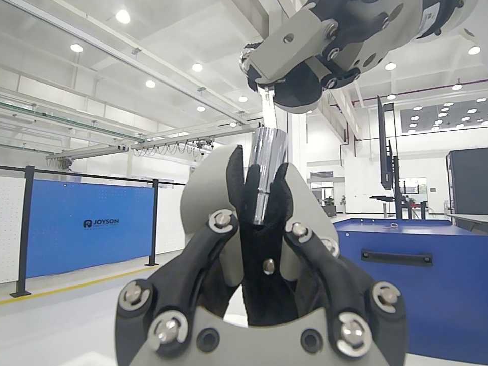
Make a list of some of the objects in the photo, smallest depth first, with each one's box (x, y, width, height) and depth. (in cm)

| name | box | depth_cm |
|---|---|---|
| blue partition panel | [26, 180, 127, 98] | 253.9 |
| white pegboard panel | [156, 186, 29, 68] | 362.4 |

